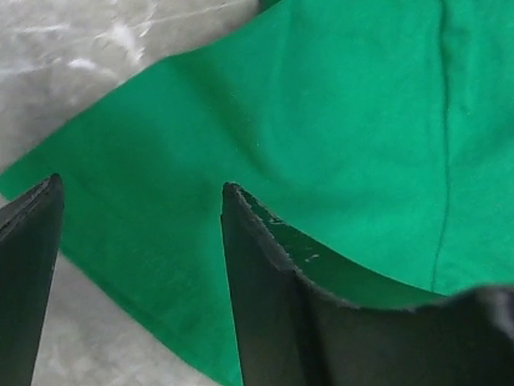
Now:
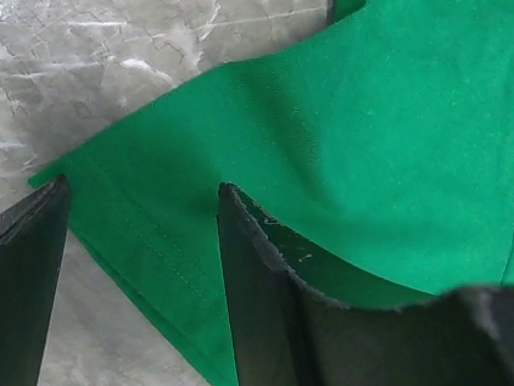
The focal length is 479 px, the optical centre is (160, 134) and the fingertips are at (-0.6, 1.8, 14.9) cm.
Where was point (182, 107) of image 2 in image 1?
[131, 101]
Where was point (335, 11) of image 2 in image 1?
[263, 1]
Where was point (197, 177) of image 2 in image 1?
[153, 166]
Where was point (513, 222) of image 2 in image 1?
[445, 182]
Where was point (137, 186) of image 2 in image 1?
[95, 179]
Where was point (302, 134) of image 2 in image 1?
[244, 117]
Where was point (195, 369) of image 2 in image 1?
[167, 348]
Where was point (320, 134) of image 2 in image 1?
[261, 116]
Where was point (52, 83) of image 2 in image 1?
[3, 88]
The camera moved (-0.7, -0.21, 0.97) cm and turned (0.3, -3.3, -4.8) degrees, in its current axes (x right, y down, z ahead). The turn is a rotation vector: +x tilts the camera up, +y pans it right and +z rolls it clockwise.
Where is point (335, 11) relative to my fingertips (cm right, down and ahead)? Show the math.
In image 1: (263, 1)
Lens distortion: small
With the camera's turn undone = (263, 1) rotated by (-0.3, 3.3, 4.8) degrees = (303, 12)
Shift in x = 303 - 335 = -32 px
Pixels from centre = 303 - 160 = 143 px
Depth = (focal length · move right - pixels from centre · move ahead) / shift = (479 · (-0.7) - 143 · 0.97) / (-32) = (-335.3 - 138.71) / (-32) = -474.01 / (-32) = 14.8 cm
Right of the camera = (x - centre x) · depth / focal length = (335 - 160) · 14.8 / 479 = 5.4 cm
Down from the camera = (y - centre y) · depth / focal length = (11 - 134) · 14.8 / 479 = -3.8 cm
From the fingertips = (right, down, depth) - fingertips = (5.4, -3.8, 14.8) - (-0.6, 1.8, 14.9) = (6.0, -5.6, -0.1) cm
If I closed now, would that point be between the fingertips? no
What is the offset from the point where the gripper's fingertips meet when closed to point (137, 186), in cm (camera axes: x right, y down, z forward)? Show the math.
In image 1: (95, 179)
Lens distortion: small
With the camera's turn undone = (95, 179) rotated by (-0.3, 3.3, 4.8) degrees = (119, 177)
Shift in x = 119 - 137 = -18 px
Pixels from centre = 119 - 160 = -41 px
Depth = (focal length · move right - pixels from centre · move ahead) / shift = (479 · (-0.7) - (-41) · 0.97) / (-18) = (-335.3 - (-39.77)) / (-18) = -295.53 / (-18) = 16.4 cm
Right of the camera = (x - centre x) · depth / focal length = (137 - 160) · 16.4 / 479 = -0.8 cm
Down from the camera = (y - centre y) · depth / focal length = (186 - 134) · 16.4 / 479 = 1.8 cm
From the fingertips = (right, down, depth) - fingertips = (-0.8, 1.8, 16.4) - (-0.6, 1.8, 14.9) = (-0.2, 0.0, 1.5) cm
If I closed now, would that point be between the fingertips? maybe
